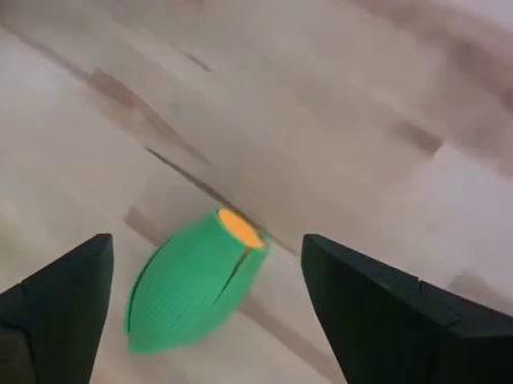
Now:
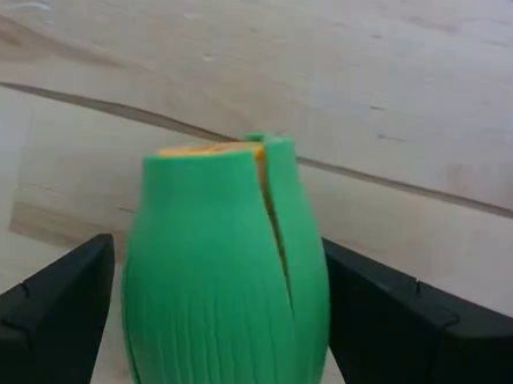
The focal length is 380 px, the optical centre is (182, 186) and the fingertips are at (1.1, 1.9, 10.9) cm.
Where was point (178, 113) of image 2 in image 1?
[231, 200]
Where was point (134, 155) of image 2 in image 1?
[200, 209]
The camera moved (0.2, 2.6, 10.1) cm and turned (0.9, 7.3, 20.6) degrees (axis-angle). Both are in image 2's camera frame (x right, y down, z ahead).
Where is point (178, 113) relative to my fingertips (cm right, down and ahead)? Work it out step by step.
Same point in image 1: (231, 200)
Lens distortion: small
With the camera's turn undone = (231, 200) rotated by (-0.9, -7.3, -20.6) degrees = (186, 196)
Disparity in y = 196 - 113 = 83 px
Pixels from centre = 196 - 186 = 10 px
Depth = (focal length · move down - pixels from centre · move ahead) / disparity = (380 · 2.6 - 10 · 10.1) / 83 = (988 - 101) / 83 = 887 / 83 = 10.7 cm
Right of the camera = (x - centre x) · depth / focal length = (178 - 182) · 10.7 / 380 = -0.1 cm
Down from the camera = (y - centre y) · depth / focal length = (113 - 186) · 10.7 / 380 = -2.1 cm
From the fingertips = (right, down, depth) - fingertips = (-0.1, -2.1, 10.7) - (1.1, 1.9, 10.9) = (-1.2, -4.0, -0.2) cm
Between the fingers? no
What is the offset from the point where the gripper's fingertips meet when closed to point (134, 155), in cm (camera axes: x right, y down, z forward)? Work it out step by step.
Same point in image 1: (200, 209)
Lens distortion: small
With the camera's turn undone = (200, 209) rotated by (-0.9, -7.3, -20.6) degrees = (161, 216)
Disparity in y = 216 - 155 = 61 px
Pixels from centre = 216 - 186 = 30 px
Depth = (focal length · move down - pixels from centre · move ahead) / disparity = (380 · 2.6 - 30 · 10.1) / 61 = (988 - 303) / 61 = 685 / 61 = 11.2 cm
Right of the camera = (x - centre x) · depth / focal length = (134 - 182) · 11.2 / 380 = -1.4 cm
Down from the camera = (y - centre y) · depth / focal length = (155 - 186) · 11.2 / 380 = -0.9 cm
From the fingertips = (right, down, depth) - fingertips = (-1.4, -0.9, 11.2) - (1.1, 1.9, 10.9) = (-2.5, -2.8, 0.3) cm
Between the fingers? no
